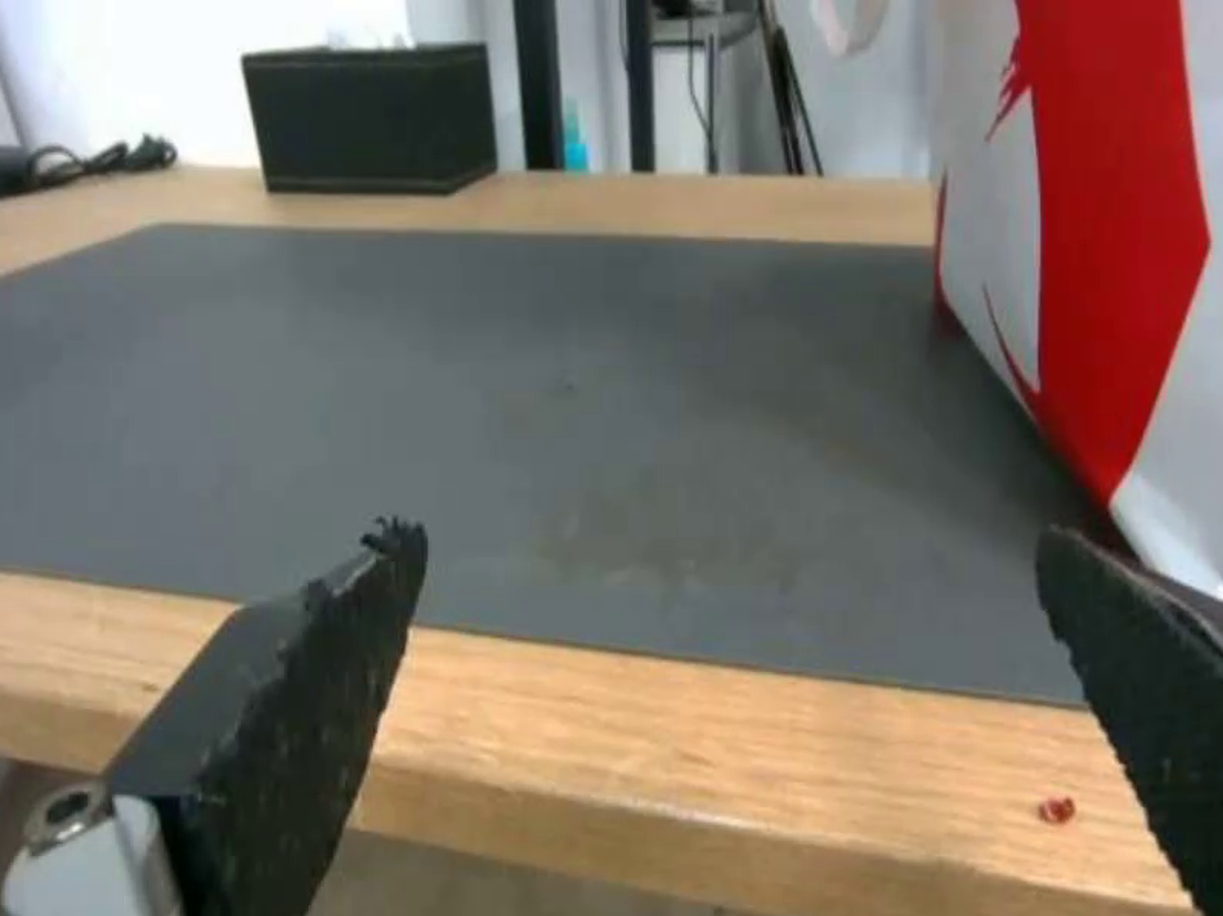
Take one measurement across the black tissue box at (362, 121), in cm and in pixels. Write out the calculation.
Physical size ~ 23.2 cm
Opposite edges: (253, 126), (494, 116)
Size in the image = sqrt((494 - 253)**2 + (126 - 116)**2) = 241 px
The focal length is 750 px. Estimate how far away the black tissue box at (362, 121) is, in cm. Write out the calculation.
Depth = focal length * physical size / size in the image = 750 * 23.2 / 241 = 72.2 cm
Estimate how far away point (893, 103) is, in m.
2.807
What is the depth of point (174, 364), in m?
0.440
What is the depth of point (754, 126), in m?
2.786
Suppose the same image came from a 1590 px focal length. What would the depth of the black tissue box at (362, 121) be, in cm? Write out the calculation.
Depth = focal length * physical size / size in the image = 1590 * 23.2 / 241 = 153.1 cm
